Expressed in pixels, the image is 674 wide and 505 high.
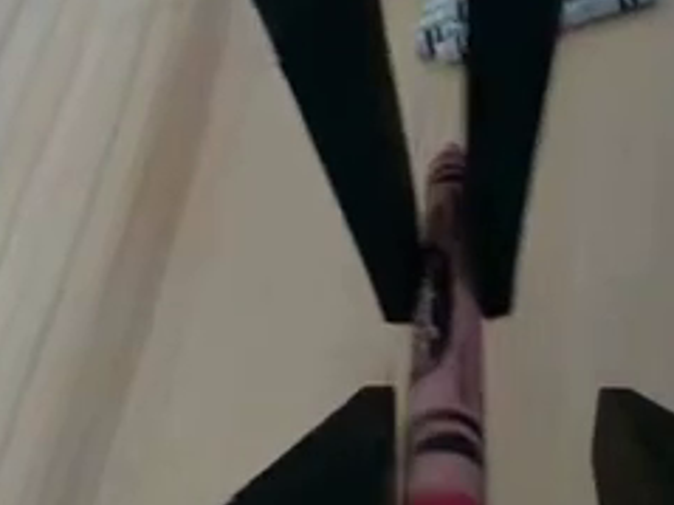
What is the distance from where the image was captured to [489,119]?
4.13 inches

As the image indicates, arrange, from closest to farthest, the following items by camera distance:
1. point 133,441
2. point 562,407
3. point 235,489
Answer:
point 562,407
point 235,489
point 133,441

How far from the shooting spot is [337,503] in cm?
7.4

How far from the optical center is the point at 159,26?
17.27 inches

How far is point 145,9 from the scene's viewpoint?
1.475 feet

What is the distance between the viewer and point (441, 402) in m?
0.089

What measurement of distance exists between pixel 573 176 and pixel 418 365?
0.706 ft

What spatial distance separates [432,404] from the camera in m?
0.090

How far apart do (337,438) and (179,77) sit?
1.130ft

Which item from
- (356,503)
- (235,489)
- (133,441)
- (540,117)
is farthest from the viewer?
(133,441)

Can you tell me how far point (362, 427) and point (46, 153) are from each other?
365mm

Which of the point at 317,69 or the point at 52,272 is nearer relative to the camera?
the point at 317,69

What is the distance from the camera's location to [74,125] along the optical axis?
429 mm

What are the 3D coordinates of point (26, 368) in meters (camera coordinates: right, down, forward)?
(-0.119, 0.045, 0.364)

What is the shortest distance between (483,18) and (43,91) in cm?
38.6

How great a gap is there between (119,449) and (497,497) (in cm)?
13.9

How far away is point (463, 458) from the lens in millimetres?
83

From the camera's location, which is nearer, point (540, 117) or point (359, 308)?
point (540, 117)

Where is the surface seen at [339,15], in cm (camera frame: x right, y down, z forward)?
(0.1, -2.7, 10.4)

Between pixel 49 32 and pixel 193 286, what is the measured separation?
0.199m

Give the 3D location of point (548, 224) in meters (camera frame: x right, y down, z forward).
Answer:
(0.069, -0.009, 0.293)

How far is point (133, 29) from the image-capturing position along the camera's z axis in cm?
44.6

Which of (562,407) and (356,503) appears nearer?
(356,503)
